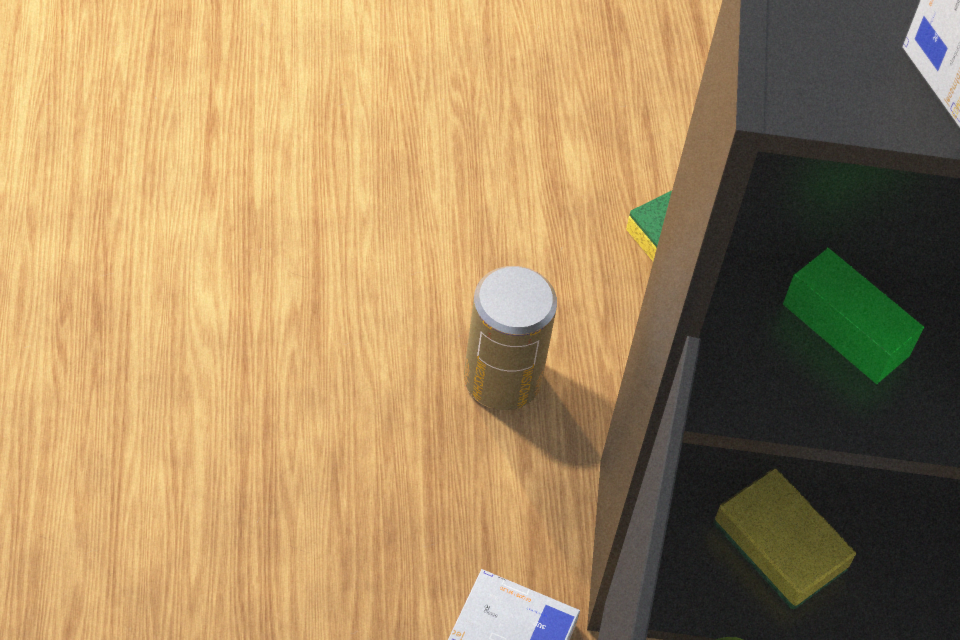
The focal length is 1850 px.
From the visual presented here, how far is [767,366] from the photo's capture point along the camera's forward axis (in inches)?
47.80

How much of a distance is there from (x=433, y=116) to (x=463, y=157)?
0.055 m

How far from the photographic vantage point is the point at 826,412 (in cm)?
119.7

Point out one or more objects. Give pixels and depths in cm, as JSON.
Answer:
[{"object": "block", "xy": [852, 315], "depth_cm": 119.9}, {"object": "can", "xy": [509, 337], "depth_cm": 144.6}]

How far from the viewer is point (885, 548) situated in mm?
1479

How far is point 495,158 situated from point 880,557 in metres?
0.504

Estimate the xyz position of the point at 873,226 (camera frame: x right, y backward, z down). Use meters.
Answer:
(0.262, -1.232, -0.062)

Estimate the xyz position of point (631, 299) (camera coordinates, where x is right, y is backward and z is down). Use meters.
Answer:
(0.132, -1.615, -0.018)

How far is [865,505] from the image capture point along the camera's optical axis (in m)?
1.500

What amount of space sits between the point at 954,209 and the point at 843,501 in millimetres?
365

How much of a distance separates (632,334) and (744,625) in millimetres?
286

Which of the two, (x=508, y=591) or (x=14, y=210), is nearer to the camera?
(x=508, y=591)

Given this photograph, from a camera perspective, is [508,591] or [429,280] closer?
[508,591]

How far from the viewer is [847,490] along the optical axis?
4.943 feet

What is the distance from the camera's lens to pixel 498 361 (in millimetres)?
1477

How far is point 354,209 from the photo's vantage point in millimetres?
1646

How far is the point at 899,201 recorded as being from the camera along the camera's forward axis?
3.965 ft

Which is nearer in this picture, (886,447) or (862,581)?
(886,447)
